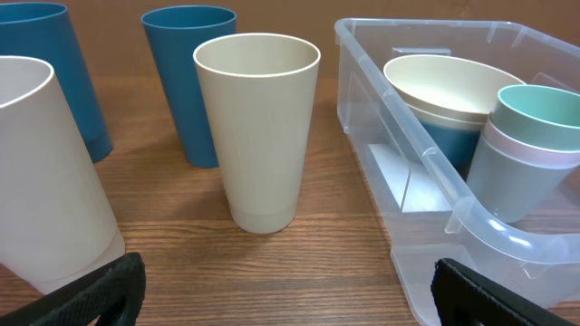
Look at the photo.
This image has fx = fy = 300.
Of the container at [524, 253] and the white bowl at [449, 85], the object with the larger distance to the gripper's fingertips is the white bowl.
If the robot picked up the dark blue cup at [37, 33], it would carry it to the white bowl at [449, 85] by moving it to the right in the frame.
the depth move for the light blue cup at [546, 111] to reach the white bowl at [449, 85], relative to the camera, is farther
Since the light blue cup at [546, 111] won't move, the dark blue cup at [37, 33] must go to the right in the image to meet it.
